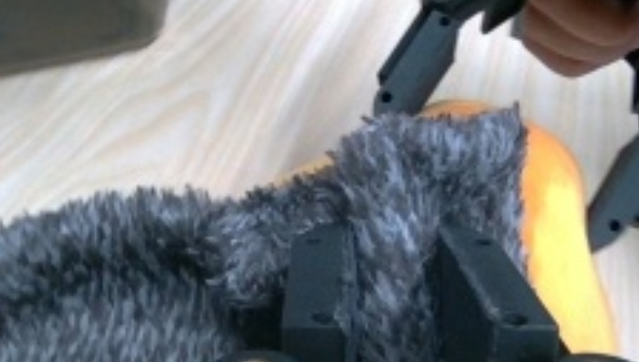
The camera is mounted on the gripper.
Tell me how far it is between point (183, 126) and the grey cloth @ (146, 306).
Somewhere around 0.19 metres.

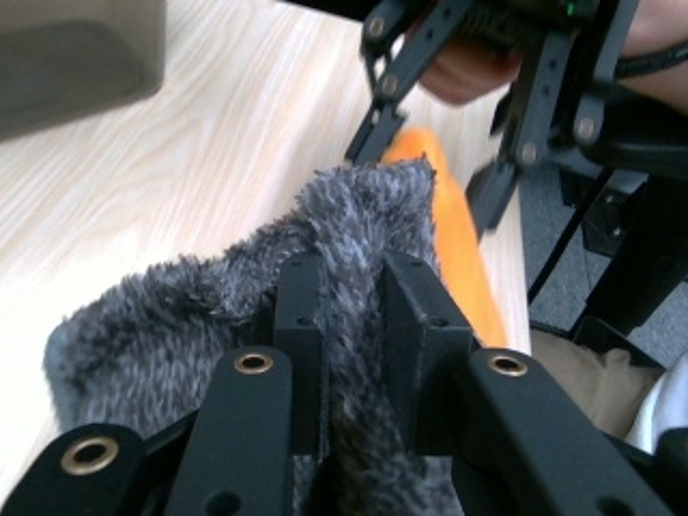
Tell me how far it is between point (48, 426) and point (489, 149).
Somewhere around 0.34 metres.

